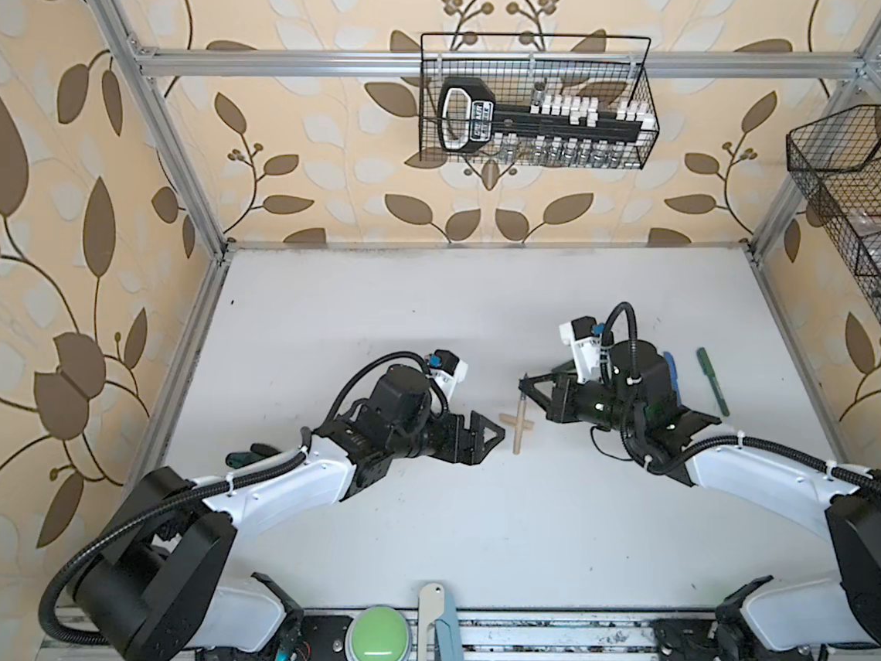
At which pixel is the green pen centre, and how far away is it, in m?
(702, 354), 1.046 m
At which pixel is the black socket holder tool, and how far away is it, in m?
(468, 117), 0.848 m
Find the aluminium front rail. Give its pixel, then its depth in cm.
(511, 648), 76.3 cm
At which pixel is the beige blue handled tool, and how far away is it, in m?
(437, 611), 0.746 m
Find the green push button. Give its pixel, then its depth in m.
(378, 640), 0.738 m
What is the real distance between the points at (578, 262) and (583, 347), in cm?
45.4
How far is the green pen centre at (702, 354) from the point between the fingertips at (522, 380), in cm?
40.5
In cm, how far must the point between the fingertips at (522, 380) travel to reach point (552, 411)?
10.5
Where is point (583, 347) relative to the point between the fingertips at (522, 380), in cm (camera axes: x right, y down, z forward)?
7.7, -5.5, -6.3
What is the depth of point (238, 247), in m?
1.26
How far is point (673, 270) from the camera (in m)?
1.21
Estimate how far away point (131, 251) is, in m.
0.97
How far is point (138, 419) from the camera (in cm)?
100.1
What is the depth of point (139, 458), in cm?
98.2
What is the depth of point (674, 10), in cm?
87.3
